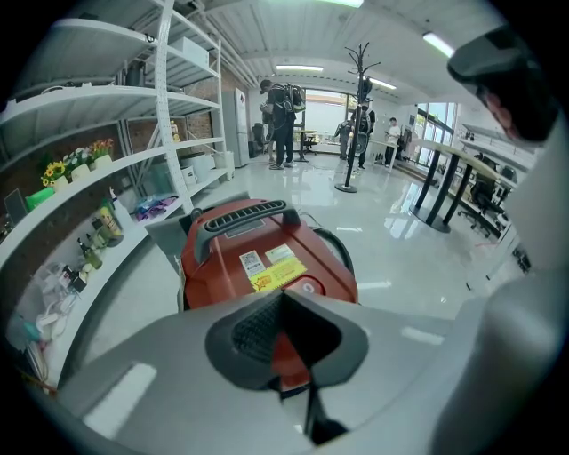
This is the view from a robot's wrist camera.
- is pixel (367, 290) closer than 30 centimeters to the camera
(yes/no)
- No
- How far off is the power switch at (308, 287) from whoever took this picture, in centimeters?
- Its depth is about 12.3 centimeters.
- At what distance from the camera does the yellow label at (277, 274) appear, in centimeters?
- About 13.4 centimeters.
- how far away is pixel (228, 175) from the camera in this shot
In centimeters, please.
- It's 169.3 centimeters away.
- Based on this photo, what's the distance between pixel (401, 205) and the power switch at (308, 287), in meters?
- I get 1.735 meters.
